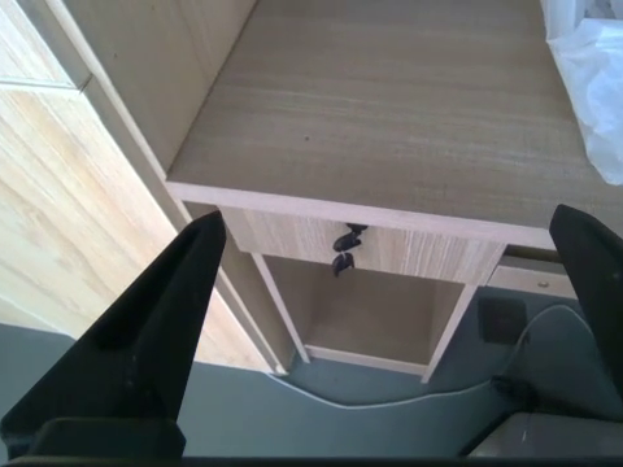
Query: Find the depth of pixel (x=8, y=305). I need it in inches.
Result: 31.4
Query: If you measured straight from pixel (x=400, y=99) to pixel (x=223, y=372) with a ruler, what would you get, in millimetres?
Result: 784
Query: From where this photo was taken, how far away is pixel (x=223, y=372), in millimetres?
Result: 989
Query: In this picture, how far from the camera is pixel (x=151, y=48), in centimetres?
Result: 34.6
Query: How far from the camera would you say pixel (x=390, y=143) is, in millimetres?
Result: 389
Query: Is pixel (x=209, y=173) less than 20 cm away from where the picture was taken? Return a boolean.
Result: False
